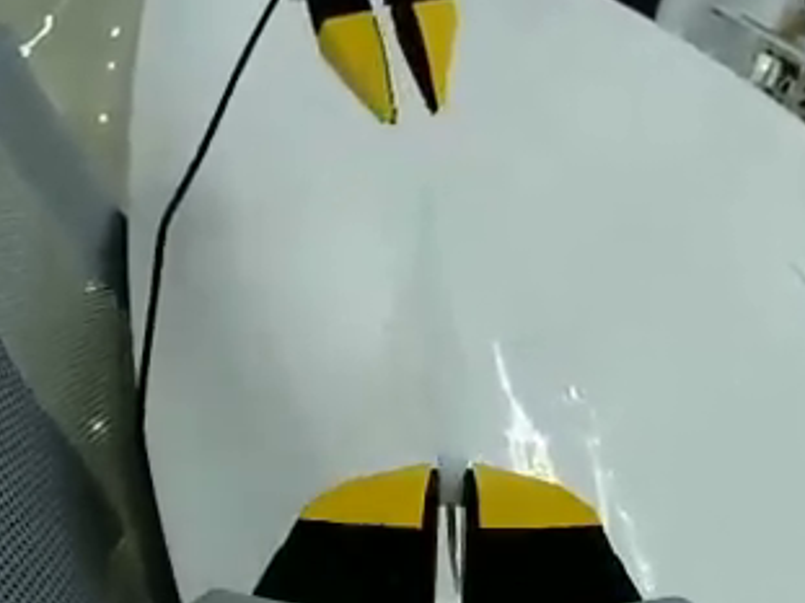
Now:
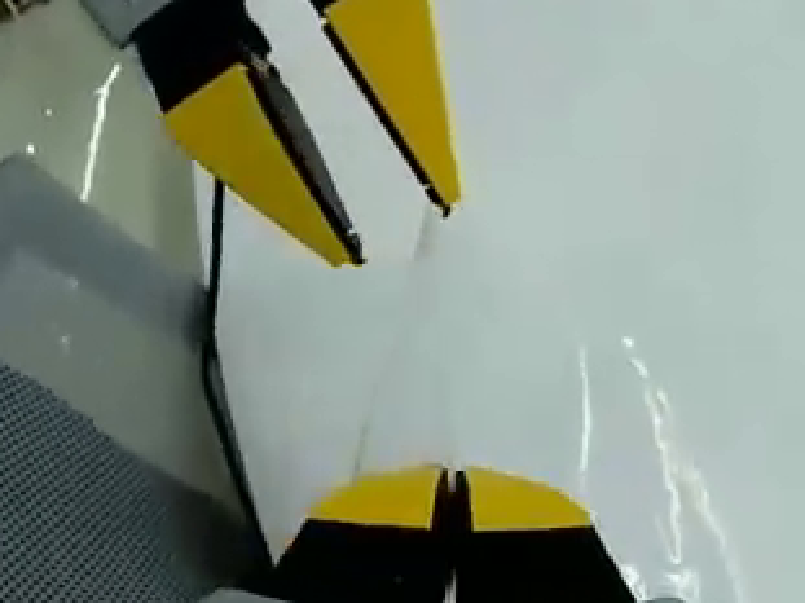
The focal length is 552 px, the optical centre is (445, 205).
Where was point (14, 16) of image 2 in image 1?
out of view
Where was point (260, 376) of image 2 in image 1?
[168, 298]
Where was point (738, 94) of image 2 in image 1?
[642, 165]
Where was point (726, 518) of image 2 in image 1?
[602, 500]
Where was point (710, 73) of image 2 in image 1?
[619, 144]
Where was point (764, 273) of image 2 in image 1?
[647, 306]
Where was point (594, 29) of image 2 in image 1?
[521, 86]
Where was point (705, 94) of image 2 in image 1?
[612, 158]
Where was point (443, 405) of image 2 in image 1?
[343, 354]
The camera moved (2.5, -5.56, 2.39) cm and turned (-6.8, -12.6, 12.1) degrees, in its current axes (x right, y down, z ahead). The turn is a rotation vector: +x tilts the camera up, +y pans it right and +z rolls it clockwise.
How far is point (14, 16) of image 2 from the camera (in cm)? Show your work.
Match in image 1: out of view, so can't triangulate
Depth by eye: about 409.4 cm
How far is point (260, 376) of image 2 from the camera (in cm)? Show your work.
Match in image 1: (168, 298)
Lens distortion: too large to triangulate
Depth by eye: about 29.5 cm
